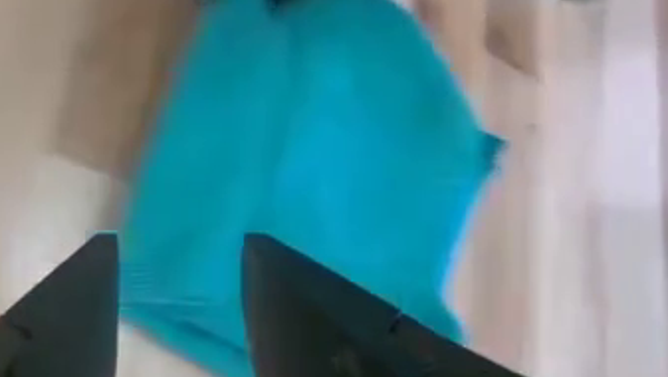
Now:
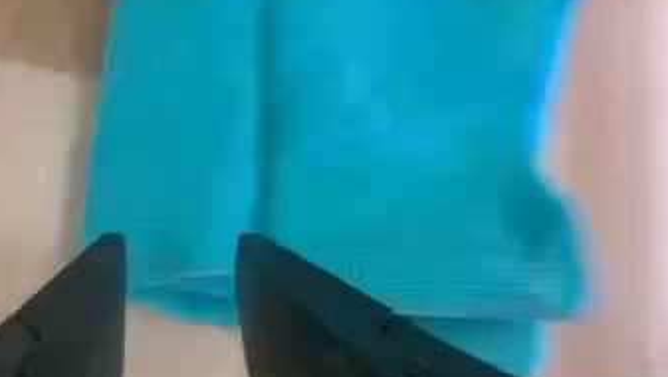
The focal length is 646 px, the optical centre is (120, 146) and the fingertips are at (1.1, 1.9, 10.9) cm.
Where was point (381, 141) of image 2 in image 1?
[335, 253]
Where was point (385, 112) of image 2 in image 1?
[340, 231]
